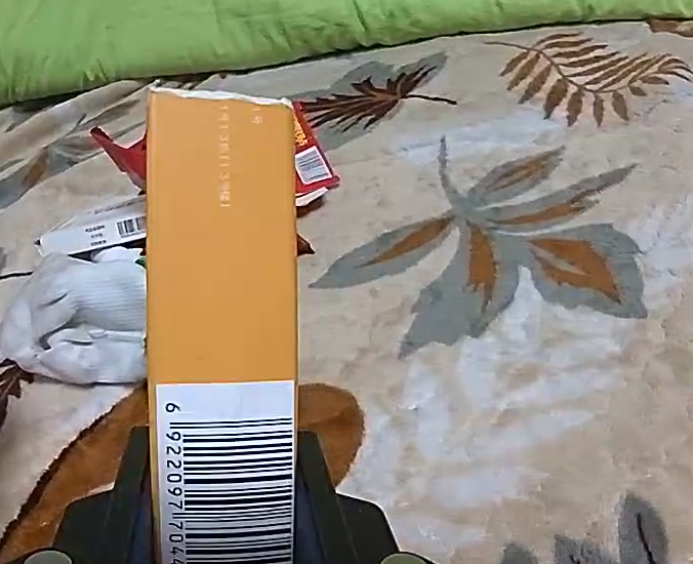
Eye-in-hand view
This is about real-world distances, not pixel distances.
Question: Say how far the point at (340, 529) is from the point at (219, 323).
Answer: Roughly 4 cm.

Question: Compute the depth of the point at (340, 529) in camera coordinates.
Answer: About 9 cm from the camera.

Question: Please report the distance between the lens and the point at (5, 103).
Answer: Somewhere near 59 cm.

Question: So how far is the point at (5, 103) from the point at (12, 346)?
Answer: I get 45 cm.

